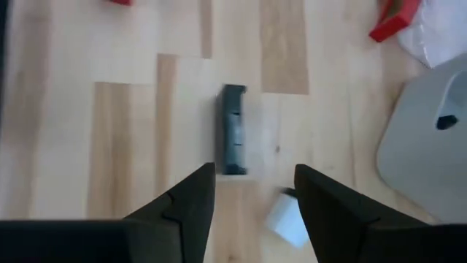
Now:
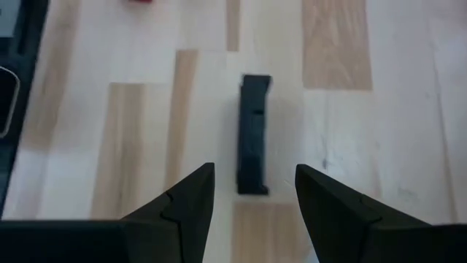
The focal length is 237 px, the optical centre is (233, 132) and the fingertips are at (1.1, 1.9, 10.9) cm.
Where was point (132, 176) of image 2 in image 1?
[124, 169]
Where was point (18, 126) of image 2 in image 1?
out of view
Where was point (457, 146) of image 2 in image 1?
[358, 133]
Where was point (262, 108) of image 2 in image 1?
[239, 110]
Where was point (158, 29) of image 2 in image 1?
[138, 33]
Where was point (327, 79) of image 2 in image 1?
[279, 85]
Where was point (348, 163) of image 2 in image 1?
[292, 148]
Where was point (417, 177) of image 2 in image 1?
[335, 156]
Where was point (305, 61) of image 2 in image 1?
[263, 70]
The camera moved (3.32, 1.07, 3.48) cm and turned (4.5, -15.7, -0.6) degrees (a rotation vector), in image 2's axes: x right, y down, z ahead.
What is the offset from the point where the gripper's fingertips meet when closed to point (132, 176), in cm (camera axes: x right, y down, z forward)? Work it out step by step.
Same point in image 1: (124, 169)
Lens distortion: small
Corrected for the turn = (124, 169) rotated by (-4.5, 15.7, 0.6) degrees = (194, 184)
Shift in x = 194 - 132 = 62 px
Pixels from centre = 194 - 233 = -39 px
Depth = (focal length × move right - pixels from centre × move ahead) / shift = (237 × 3.32 - (-39) × 3.48) / 62 = (786.84 - (-135.72)) / 62 = 922.56 / 62 = 14.9 cm
Right of the camera = (x - centre x) × depth / focal length = (132 - 233) × 14.9 / 237 = -6.3 cm
Down from the camera = (y - centre y) × depth / focal length = (176 - 132) × 14.9 / 237 = 2.8 cm
Offset = (right, down, depth) - fingertips = (-6.3, 2.8, 14.9) - (1.1, 1.9, 10.9) = (-7.4, 0.9, 4.0) cm
Between the fingers? no
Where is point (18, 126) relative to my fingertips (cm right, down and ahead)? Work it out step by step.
Same point in image 1: out of view, so can't triangulate
Depth by eye ≈ 15.5 cm
Right of the camera ≈ -14.3 cm
Down from the camera ≈ -0.4 cm
Offset = (right, down, depth) - fingertips = (-14.3, -0.4, 15.5) - (1.1, 1.9, 10.9) = (-15.4, -2.3, 4.6) cm
Between the fingers? no
